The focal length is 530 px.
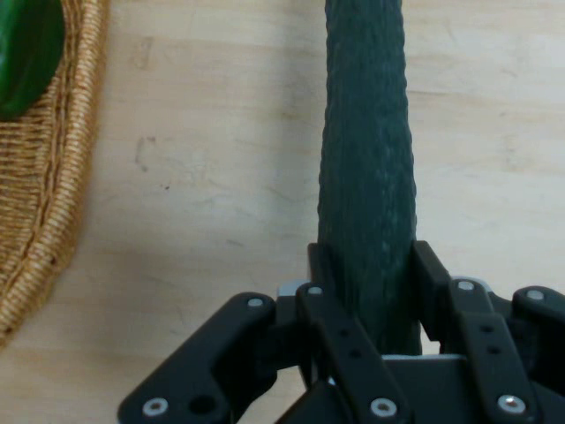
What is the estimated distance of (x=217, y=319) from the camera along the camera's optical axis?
13.6cm

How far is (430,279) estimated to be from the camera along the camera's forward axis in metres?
0.161

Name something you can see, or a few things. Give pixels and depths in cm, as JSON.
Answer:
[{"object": "cucumber", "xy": [366, 168], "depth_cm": 18.9}]

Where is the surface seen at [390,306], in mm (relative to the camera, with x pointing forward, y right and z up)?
(173, 35, -31)

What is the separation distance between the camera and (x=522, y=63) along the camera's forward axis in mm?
334

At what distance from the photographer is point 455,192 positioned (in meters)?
0.310

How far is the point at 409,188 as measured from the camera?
7.52 inches

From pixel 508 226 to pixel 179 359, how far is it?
241 mm

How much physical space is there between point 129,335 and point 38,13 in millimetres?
177

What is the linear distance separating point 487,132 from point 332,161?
0.163 metres

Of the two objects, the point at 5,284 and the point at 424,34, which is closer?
the point at 5,284

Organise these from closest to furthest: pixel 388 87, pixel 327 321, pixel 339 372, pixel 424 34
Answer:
pixel 339 372 < pixel 327 321 < pixel 388 87 < pixel 424 34

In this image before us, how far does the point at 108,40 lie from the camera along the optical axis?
0.334m

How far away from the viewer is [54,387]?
0.909 ft

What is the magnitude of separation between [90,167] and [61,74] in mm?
58

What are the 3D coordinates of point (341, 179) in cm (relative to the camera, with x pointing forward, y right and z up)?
(19.1, 2.1, 1.1)

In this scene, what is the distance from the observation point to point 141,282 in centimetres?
29.3

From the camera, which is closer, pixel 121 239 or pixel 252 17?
pixel 121 239
